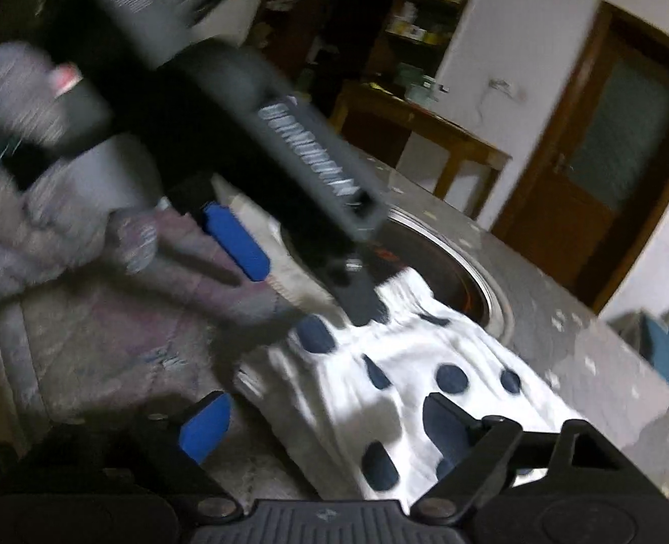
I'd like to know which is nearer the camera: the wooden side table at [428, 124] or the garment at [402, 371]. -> That's the garment.
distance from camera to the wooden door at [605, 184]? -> It's roughly 1.9 meters from the lens.
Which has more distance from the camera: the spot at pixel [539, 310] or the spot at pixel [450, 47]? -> I think the spot at pixel [450, 47].
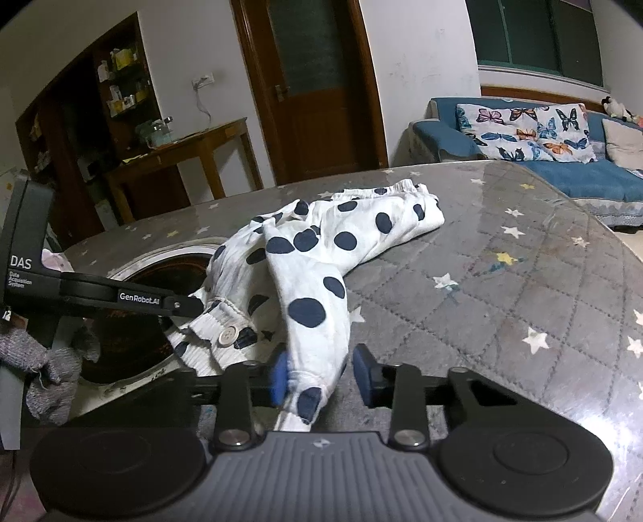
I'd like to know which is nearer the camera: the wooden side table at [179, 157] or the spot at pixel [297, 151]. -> That's the wooden side table at [179, 157].
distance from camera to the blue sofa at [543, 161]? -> It's roughly 1.3 meters from the lens.
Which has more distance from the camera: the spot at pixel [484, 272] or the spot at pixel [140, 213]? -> I think the spot at pixel [140, 213].
